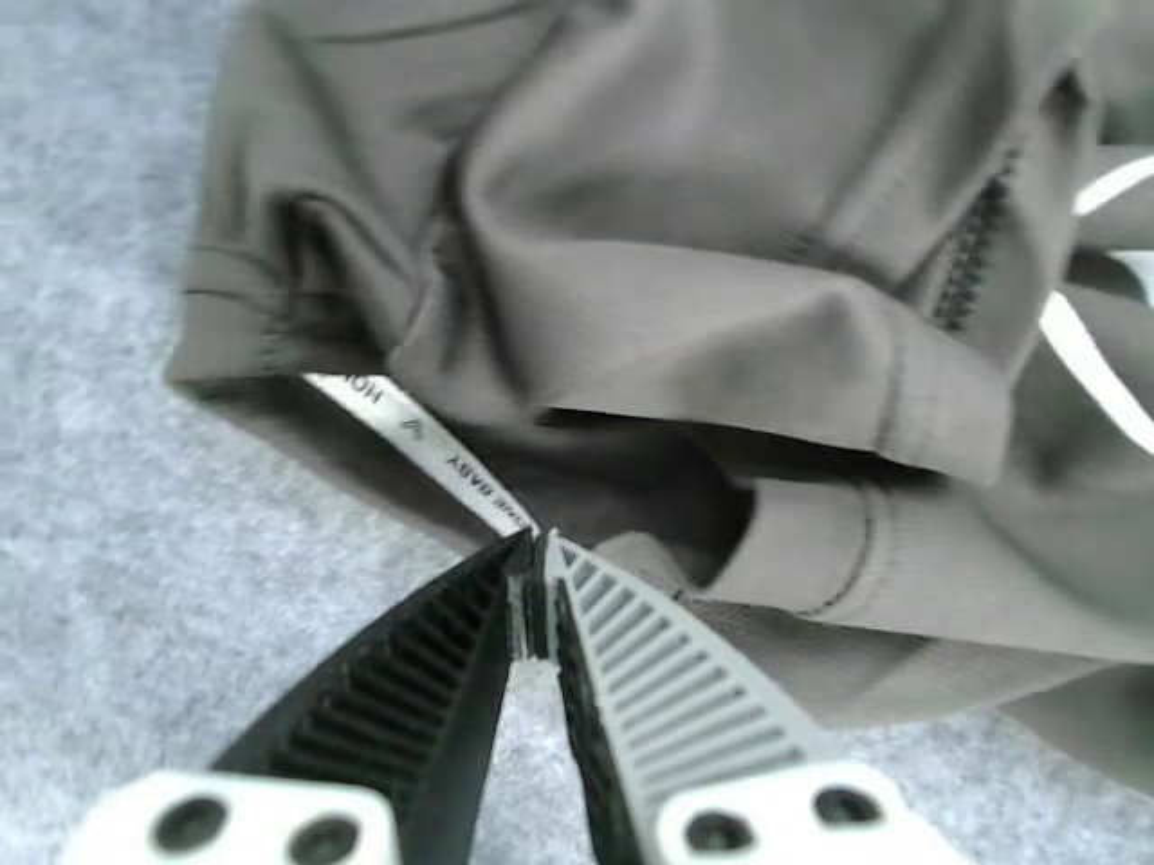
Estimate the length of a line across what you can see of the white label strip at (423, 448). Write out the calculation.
Physical size ≈ 1.1 cm
Endpoints: (412, 464), (442, 426)
Apparent size = √((442 − 412)² + (464 − 426)²) = 48 px
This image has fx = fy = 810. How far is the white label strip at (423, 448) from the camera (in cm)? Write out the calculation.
Depth = focal length × physical size / apparent size = 810 × 1.1 / 48 = 18.6 cm
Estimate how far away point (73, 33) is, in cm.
15.8
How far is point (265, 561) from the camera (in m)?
0.183
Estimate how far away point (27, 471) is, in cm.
17.9
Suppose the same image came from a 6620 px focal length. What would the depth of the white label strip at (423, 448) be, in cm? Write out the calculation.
Depth = focal length × physical size / apparent size = 6620 × 1.1 / 48 = 151.7 cm
